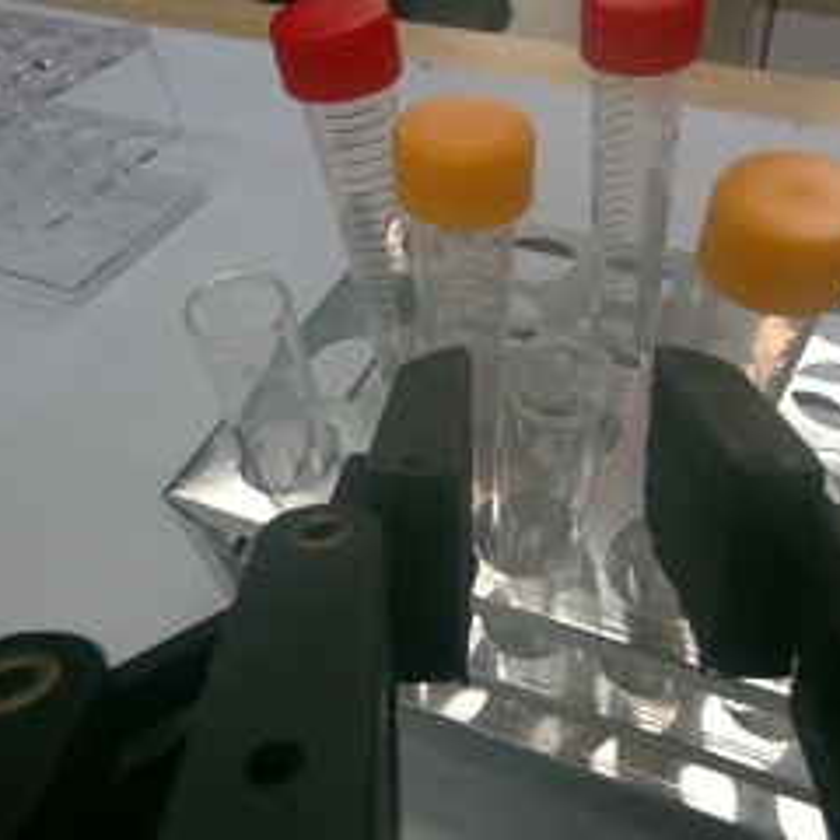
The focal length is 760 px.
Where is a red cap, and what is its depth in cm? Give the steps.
Position in the image: (334, 36)
Edge pixels: (274, 52), (397, 52)
Apparent span = 397 - 274 = 123 px
Real span ≈ 2.0 cm
Depth = focal length * real span / apparent span = 760 * 2.0 / 123 = 12.4 cm
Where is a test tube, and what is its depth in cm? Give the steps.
Position in the image: (792, 218)
Edge pixels: (707, 215), (838, 302)
Apparent span = sqrt((838 - 707)^2 + (302 - 215)^2) = 157 px
Real span ≈ 1.9 cm
Depth = focal length * real span / apparent span = 760 * 1.9 / 157 = 9.2 cm
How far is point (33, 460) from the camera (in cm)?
23.8
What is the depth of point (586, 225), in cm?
31.4
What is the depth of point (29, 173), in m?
0.261
